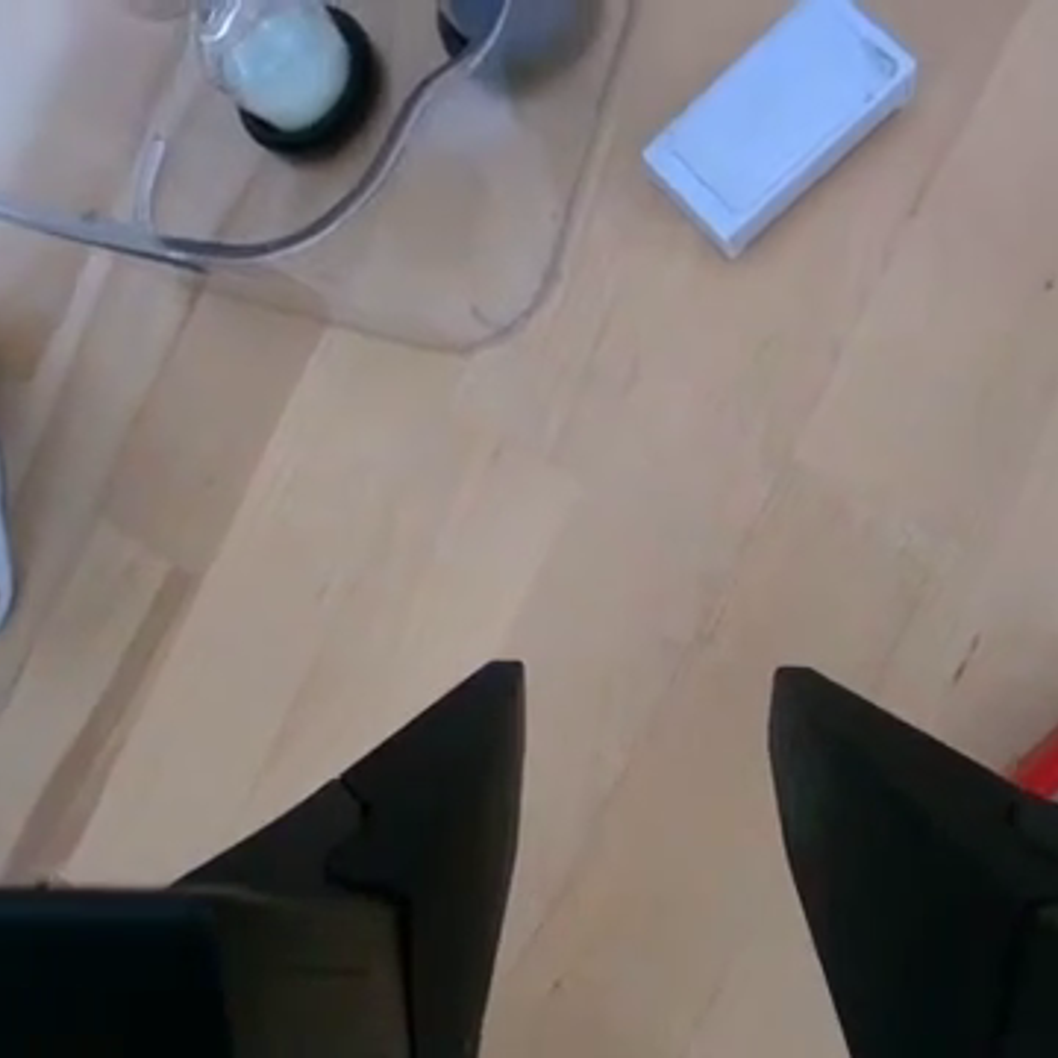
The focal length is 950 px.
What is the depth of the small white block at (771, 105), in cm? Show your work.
Actual size ≈ 3.7 cm
Edges: (732, 64), (830, 166)
Size in the image = √((830 - 732)² + (166 - 64)²) = 141 px
Distance from the camera = focal length · actual size / size in the image = 950 · 3.7 / 141 = 24.9 cm
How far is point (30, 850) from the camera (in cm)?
30.1
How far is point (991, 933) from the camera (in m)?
0.060
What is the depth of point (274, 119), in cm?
27.4
